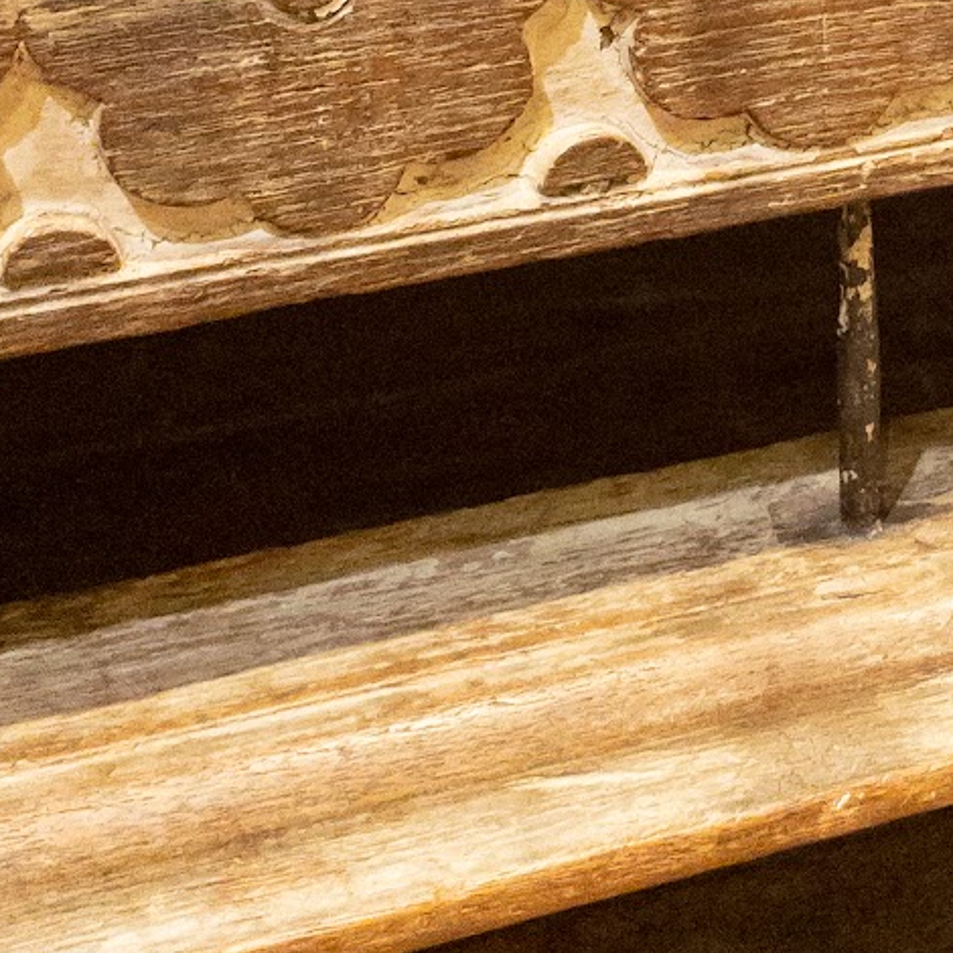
Input: What's the span of the rusty metal rod along its longest direction? Use centimeters. Round it.
Output: 6 cm
